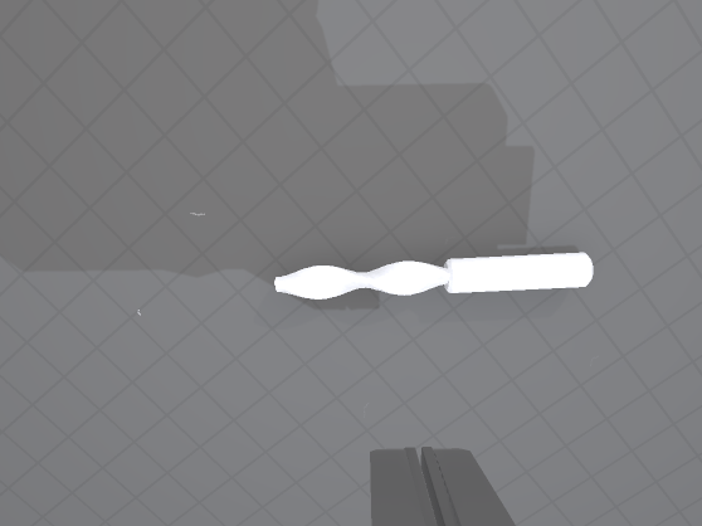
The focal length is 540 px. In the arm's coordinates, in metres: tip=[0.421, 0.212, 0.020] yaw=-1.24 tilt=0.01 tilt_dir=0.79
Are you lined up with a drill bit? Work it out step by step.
Drill bit: at (451, 277)
Where the gripper would land: (384, 339)
Error right in the picture ≈ 0.016 m
Error up in the picture ≈ 0.020 m
Picture right, in the arm's axes = (cos(yaw), sin(yaw)) = (cos(-1.24), sin(-1.24)) = (0.325, -0.946)
Picture up, in the arm's axes = (-sin(yaw), cos(yaw)) = (0.946, 0.325)
Move = error right · picture right + error up · picture up = 0.016 · (0.325, -0.946) + 0.020 · (0.946, 0.325) = (0.024, -0.009) m
New position = tip + move = (0.421, 0.212) + (0.024, -0.009) = (0.445, 0.203) m
Distance to move = √(0.024² + (-0.009)²) = 0.026 m
Lined up (within 0.02 m)? 0.026 ≥ 0.02, so no
